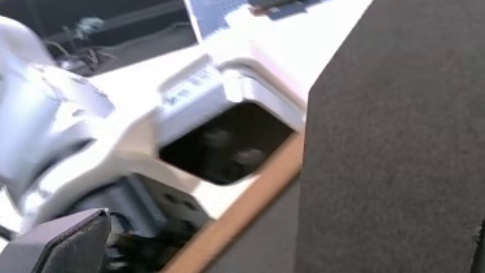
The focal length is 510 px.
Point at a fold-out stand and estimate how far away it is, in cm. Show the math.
Location: (408, 199)
Edge pixels: (300, 193), (477, 240)
Size in the image = √((477 − 300)² + (240 − 193)²) = 183 px
Physical size ≈ 3.4 cm
Depth = focal length × physical size / size in the image = 510 × 3.4 / 183 = 9.5 cm
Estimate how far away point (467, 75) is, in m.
0.10
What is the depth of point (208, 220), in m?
0.18
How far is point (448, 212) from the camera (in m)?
0.10
